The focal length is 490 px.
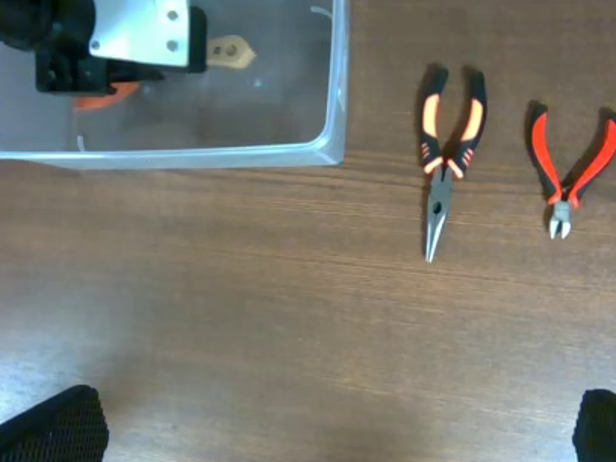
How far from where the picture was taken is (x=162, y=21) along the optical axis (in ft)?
1.078

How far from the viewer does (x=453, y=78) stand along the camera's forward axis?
1.411ft

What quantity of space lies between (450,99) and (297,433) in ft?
1.068

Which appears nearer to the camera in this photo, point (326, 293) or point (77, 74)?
point (77, 74)

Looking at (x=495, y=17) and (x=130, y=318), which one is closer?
(x=495, y=17)

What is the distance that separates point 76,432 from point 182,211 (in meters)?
0.410

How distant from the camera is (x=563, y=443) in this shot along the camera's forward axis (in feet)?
1.234

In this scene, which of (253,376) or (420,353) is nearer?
(420,353)

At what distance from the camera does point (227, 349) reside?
460mm

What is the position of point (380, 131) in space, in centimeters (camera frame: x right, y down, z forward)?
(6.7, -9.1, 44.3)

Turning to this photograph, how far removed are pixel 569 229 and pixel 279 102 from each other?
0.926 feet

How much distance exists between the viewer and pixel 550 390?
38.3cm

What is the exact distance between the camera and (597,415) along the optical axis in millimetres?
85

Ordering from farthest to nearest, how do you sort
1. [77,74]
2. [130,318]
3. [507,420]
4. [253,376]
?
[130,318]
[253,376]
[507,420]
[77,74]

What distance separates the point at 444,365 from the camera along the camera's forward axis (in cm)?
40.7

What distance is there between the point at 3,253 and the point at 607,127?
0.595 m

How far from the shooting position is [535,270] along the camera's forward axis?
39.5cm

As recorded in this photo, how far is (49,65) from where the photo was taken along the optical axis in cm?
36.4

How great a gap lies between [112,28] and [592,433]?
1.150 ft

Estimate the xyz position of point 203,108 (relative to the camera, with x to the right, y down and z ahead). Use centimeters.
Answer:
(-10.2, -12.1, 49.2)

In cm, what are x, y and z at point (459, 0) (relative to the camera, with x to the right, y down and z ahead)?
(13.7, -20.9, 43.6)

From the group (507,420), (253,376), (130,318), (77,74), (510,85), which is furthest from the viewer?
(130,318)

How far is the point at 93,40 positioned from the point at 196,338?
26.7 centimetres
